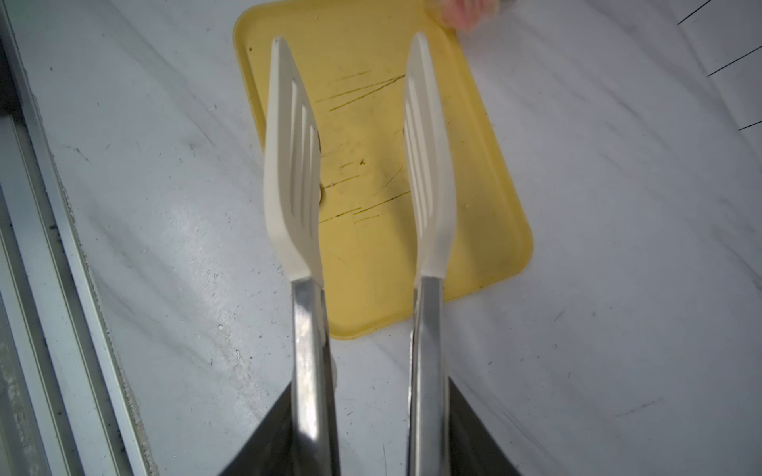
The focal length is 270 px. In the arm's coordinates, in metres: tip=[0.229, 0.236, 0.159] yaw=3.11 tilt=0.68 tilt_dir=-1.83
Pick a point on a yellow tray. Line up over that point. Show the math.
Yellow tray: pixel (347, 38)
Where the gripper would land: (372, 389)
Offset right in the picture ≈ -0.004 m
Offset up in the picture ≈ 0.274 m
Picture right, in the arm's axes = (cos(yaw), sin(yaw)) = (cos(3.11), sin(3.11)) = (-1.000, 0.032)
Picture up, in the arm's axes = (-sin(yaw), cos(yaw)) = (-0.032, -1.000)
Move = offset right * picture right + offset up * picture up = -0.004 * (-1.000, 0.032) + 0.274 * (-0.032, -1.000) = (-0.005, -0.274) m
New position = tip + move = (0.229, 0.236) + (-0.005, -0.274) = (0.224, -0.038) m
Length of the move = sqrt((-0.005)^2 + (-0.274)^2) = 0.274 m
Already lined up (within 0.02 m)? 0.274 >= 0.02, so no
